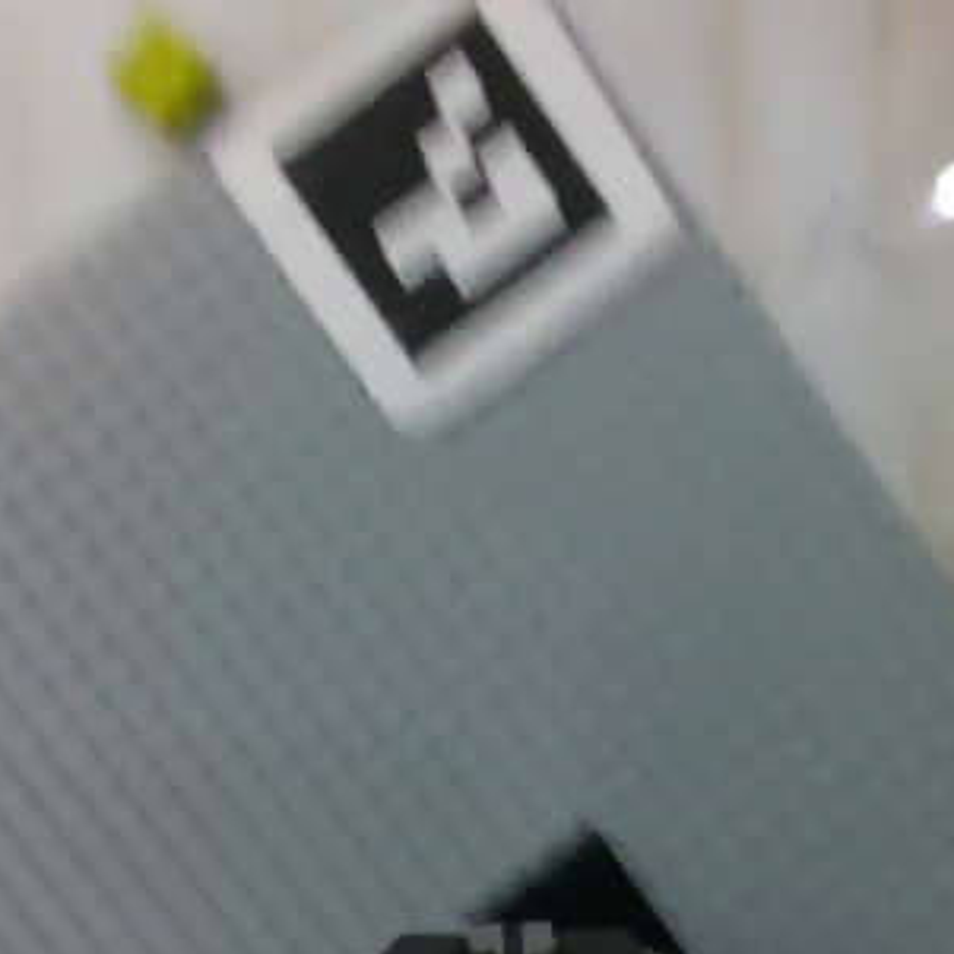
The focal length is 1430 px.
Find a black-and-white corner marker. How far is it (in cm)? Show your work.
Pixel: (438, 179)
Edges: (304, 297), (602, 98)
Apparent size = √((602 - 304)² + (297 - 98)²) = 358 px
Real size ≈ 7.1 cm
Depth = focal length · real size / apparent size = 1430 · 7.1 / 358 = 28.4 cm
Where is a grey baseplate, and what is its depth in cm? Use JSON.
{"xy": [163, 667], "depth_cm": 29.2}
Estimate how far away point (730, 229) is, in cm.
28.7
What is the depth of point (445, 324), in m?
0.29
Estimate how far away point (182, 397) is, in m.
0.29
